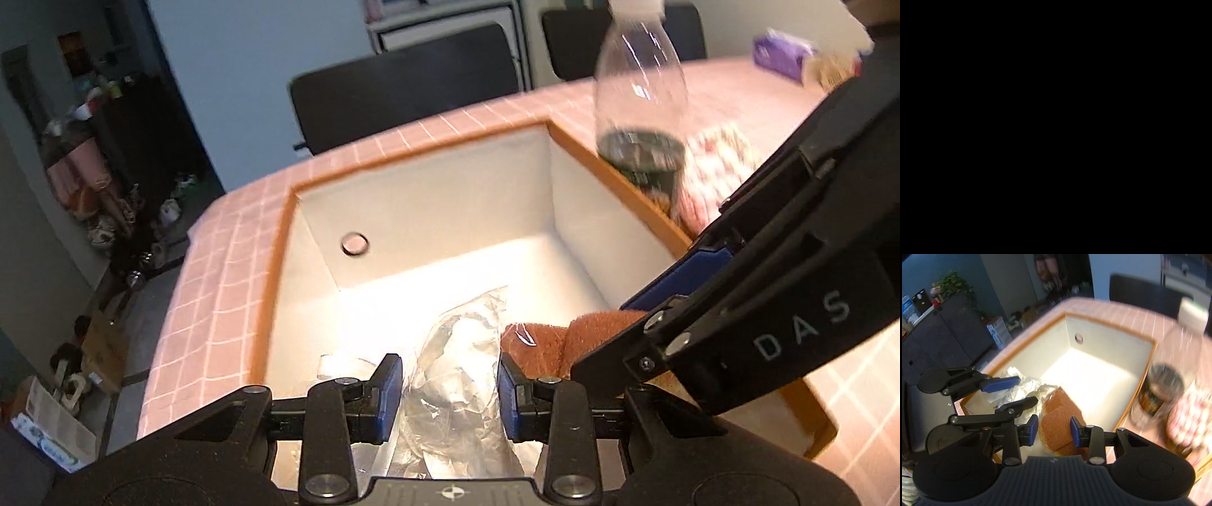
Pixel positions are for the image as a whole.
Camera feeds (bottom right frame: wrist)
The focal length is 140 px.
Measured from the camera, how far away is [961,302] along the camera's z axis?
41.70 inches

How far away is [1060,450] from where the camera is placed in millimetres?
125

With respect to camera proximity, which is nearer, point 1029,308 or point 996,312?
point 996,312

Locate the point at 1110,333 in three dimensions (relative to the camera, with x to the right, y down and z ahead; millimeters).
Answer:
(107, -105, 269)

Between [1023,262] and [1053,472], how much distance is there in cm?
258.8

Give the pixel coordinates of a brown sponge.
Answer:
(1057,419)

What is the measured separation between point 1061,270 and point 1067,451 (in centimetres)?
286.2

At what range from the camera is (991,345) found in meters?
1.620

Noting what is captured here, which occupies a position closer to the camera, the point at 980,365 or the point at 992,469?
the point at 992,469

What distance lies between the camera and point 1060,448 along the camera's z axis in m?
0.125

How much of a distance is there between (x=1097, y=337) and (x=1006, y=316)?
1.981m

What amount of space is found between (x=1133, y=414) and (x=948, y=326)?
1629mm

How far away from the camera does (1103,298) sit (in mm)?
1628

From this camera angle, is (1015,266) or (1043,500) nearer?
(1043,500)

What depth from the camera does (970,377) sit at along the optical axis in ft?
0.548

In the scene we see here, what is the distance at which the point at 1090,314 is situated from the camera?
0.502m

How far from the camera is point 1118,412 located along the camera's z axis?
26.3 cm

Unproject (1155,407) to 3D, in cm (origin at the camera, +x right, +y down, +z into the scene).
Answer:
(13.4, 3.1, 16.5)
